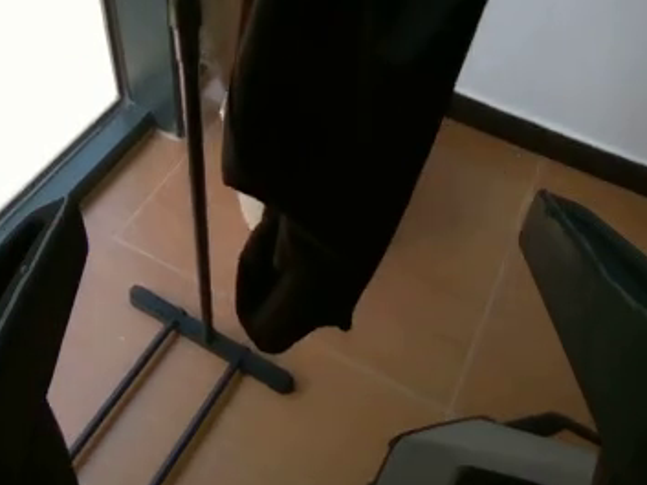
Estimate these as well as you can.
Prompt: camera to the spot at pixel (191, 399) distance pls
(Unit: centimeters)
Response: 114.0 centimeters

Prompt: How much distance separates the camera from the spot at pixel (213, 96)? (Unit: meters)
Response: 1.648 meters

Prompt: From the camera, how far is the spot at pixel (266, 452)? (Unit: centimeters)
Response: 110.3 centimeters

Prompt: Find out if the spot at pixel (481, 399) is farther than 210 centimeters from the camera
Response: No

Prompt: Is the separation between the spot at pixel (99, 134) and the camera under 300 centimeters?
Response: Yes

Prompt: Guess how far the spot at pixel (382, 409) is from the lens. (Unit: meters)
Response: 1.180 meters

